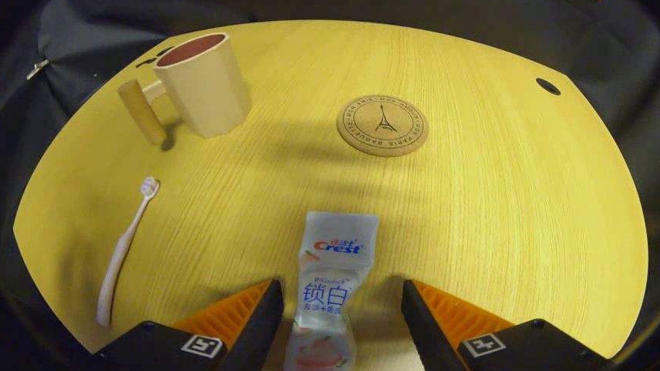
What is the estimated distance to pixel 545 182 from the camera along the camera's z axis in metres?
0.191

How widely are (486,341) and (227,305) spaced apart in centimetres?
12.5

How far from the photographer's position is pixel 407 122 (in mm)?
241

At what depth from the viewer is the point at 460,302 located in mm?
107

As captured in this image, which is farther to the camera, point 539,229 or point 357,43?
point 357,43

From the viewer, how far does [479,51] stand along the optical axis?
356 mm

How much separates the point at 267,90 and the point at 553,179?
1.199 feet

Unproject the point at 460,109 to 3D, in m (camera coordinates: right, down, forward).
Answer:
(0.155, -0.102, 0.255)

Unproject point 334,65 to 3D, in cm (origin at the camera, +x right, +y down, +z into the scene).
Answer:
(0.5, -19.2, 31.6)

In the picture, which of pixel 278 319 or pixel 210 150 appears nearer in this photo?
pixel 278 319

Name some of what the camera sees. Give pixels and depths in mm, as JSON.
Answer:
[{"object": "cup", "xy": [196, 88], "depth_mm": 187}, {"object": "desk", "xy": [501, 220], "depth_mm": 176}, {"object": "coaster", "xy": [382, 125], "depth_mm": 241}, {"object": "toothpaste", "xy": [328, 295], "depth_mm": 142}]

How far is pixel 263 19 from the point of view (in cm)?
45.1

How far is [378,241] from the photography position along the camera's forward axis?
0.578 feet

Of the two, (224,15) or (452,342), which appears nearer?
(452,342)

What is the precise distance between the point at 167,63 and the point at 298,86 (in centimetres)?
16.5

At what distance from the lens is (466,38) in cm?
38.3

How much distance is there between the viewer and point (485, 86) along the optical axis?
285 millimetres

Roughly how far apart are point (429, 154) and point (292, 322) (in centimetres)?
19.7
